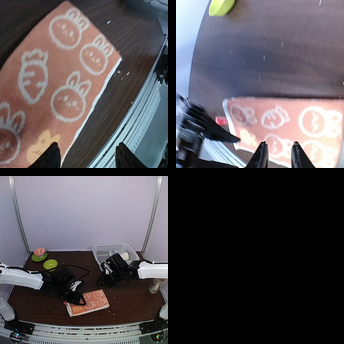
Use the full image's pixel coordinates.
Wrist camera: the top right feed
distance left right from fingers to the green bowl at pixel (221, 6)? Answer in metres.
0.171 metres left.
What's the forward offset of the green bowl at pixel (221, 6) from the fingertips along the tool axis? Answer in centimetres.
28.5 centimetres more.
